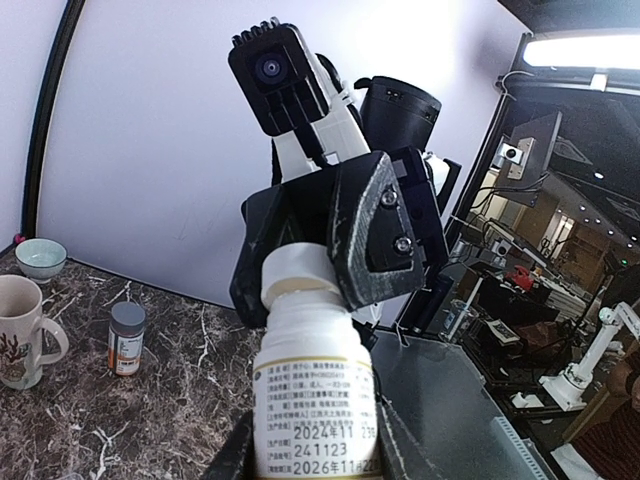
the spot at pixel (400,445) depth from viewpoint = 0.070 metres
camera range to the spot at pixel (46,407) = 0.325 metres
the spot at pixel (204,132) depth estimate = 0.664 metres
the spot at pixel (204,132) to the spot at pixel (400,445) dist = 0.698 metres
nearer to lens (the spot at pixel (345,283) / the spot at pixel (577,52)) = the spot at pixel (345,283)
